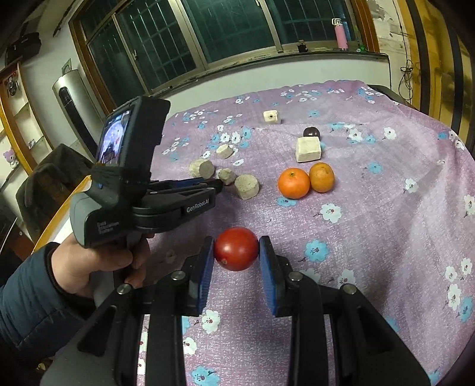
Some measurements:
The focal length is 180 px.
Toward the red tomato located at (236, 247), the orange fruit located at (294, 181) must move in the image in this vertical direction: down.
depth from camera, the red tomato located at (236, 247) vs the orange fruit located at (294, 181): closer
